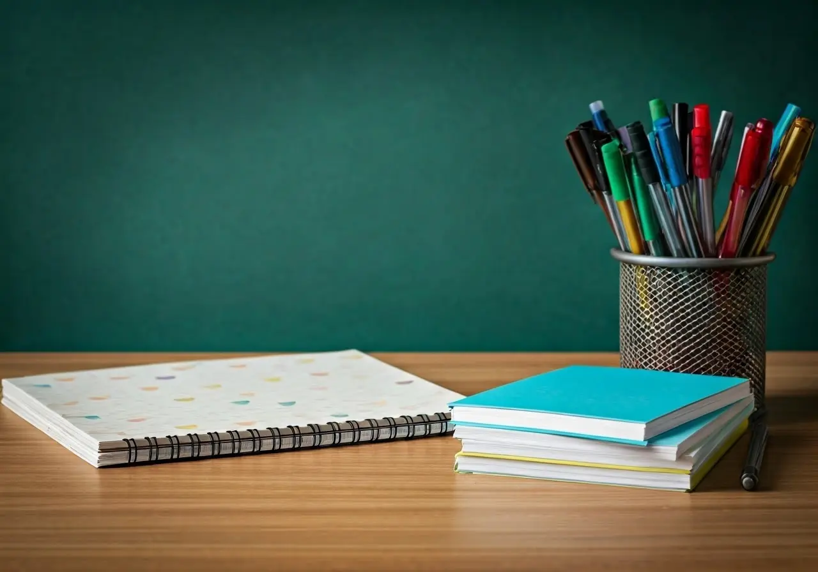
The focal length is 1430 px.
In this image, is the metal mesh pencil cup at (x=694, y=315) narrower than 40 mm?
A: Yes
B: No
Answer: B: No
distance the black pen at (x=755, y=451) and the blue pen at (x=680, y=186)
A: 657 mm
B: 162 mm
C: 80 mm
D: 326 mm
Answer: B: 162 mm
How far does the blue pen at (x=680, y=186) lie from the point of view of this shot?
A: 2787 mm
B: 838 mm
C: 1528 mm
D: 5083 mm
Answer: B: 838 mm
